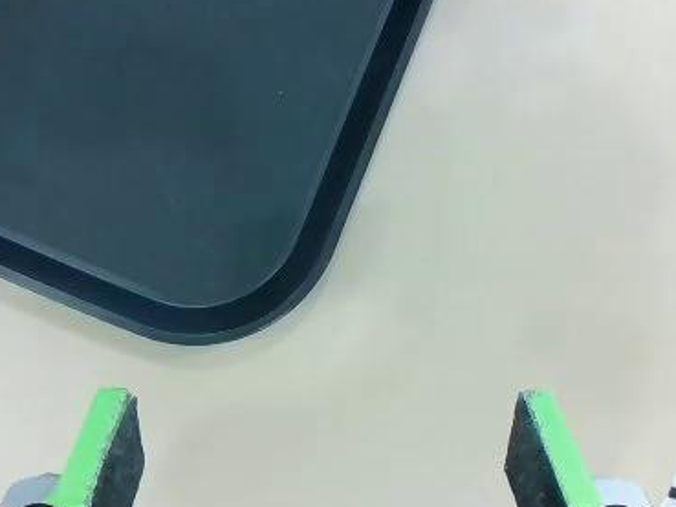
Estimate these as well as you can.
Input: From the camera, how far is pixel (660,183)?
(A) 11.2 cm
(B) 19.1 cm
(C) 32.6 cm
Output: C
Input: Which is nearer in depth, pixel (387,359) or pixel (52,114)?
(A) pixel (387,359)
(B) pixel (52,114)
Output: B
Input: What's the range from the camera to pixel (385,328)?
(A) 29.5 cm
(B) 64.6 cm
Output: A
Input: At what distance from the camera does pixel (96,366) appear?
(A) 38.7 cm
(B) 55.8 cm
(C) 26.8 cm
Output: C
Input: what's the real distance pixel (356,401) to pixel (52,114)
(A) 32.4 cm
(B) 57.2 cm
(C) 18.3 cm
Output: C
Input: What's the 3D distance pixel (96,366) to pixel (385,328)?
(A) 12.9 cm
(B) 6.8 cm
Output: A
